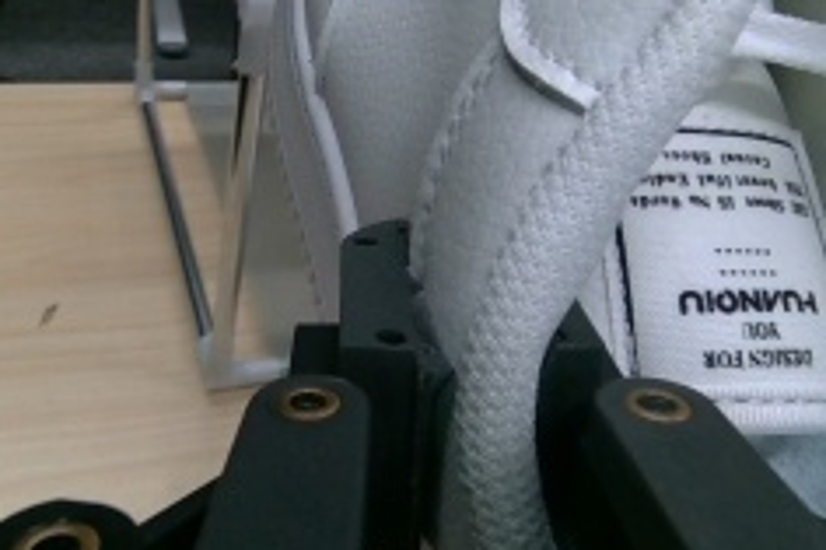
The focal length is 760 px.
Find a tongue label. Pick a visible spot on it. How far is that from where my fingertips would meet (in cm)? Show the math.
Where the fingertips would meet: at (435, 299), depth ≈ 11.4 cm
Tongue label: at (740, 327), depth ≈ 12.0 cm
Ahead = object depth - fingertip depth = 12.0 - 11.4 = 0.6 cm
Right of the fingertips ≈ 4.9 cm
Down from the fingertips ≈ 0.5 cm
Distance = √(ahead² + right² + down²) = √(0.6² + 4.9² + 0.5²) = 5.0 cm
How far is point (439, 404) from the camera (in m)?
0.08
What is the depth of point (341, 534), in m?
0.06
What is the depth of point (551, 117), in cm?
8.6
